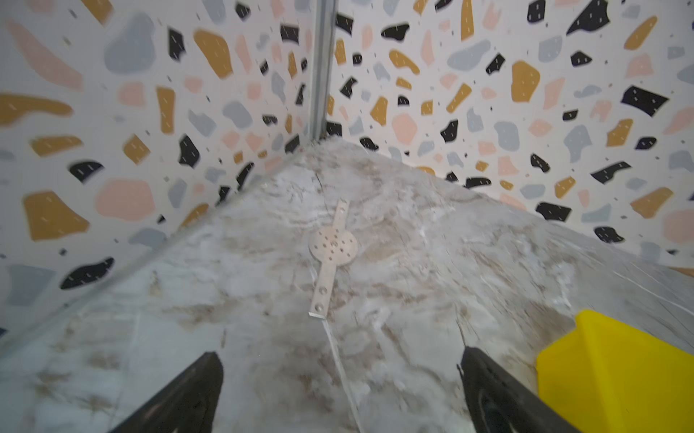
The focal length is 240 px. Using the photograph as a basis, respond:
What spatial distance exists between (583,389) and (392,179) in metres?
0.37

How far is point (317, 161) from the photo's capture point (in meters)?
0.48

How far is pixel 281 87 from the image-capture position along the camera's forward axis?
0.46m

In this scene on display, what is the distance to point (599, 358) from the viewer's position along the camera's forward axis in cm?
19.0

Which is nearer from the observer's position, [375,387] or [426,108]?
[375,387]

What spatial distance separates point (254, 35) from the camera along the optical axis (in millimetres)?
362

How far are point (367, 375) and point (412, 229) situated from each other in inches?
8.62

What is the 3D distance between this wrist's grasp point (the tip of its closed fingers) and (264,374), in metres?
0.15

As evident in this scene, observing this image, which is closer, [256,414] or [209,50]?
[256,414]

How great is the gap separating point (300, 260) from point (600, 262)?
488 millimetres

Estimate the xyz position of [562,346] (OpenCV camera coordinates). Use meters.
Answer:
(0.207, 0.104, 0.228)

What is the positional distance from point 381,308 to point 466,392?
186mm

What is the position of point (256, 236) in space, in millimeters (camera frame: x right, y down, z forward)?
(-114, 11, 322)

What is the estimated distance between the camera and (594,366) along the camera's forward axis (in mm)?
187

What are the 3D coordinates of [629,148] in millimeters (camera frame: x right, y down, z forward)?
(465, -120, 395)

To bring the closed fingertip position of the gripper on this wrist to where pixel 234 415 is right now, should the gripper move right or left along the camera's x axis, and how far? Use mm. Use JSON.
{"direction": "left", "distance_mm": 84}

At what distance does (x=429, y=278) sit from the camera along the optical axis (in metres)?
0.32

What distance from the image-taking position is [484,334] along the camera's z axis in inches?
10.82

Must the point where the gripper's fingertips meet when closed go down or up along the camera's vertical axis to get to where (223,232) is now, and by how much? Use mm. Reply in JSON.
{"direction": "up", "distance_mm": 45}

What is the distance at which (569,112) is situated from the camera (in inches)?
15.83

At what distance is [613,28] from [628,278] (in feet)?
1.13

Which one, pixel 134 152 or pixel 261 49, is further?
pixel 261 49

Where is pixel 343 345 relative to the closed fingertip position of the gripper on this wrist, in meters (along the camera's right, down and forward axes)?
(0.002, 0.059, 0.148)

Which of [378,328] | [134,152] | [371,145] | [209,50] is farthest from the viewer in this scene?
[371,145]

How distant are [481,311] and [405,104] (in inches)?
15.48

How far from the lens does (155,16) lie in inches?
9.92

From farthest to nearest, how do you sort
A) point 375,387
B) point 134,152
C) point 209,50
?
1. point 209,50
2. point 134,152
3. point 375,387
